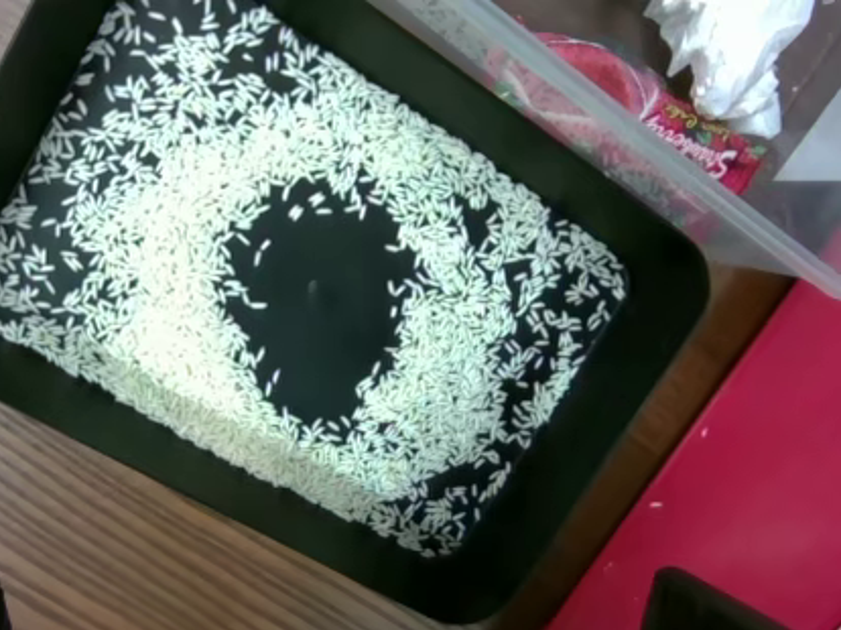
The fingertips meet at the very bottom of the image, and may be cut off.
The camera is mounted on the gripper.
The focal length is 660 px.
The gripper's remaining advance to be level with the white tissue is 20.7 centimeters.
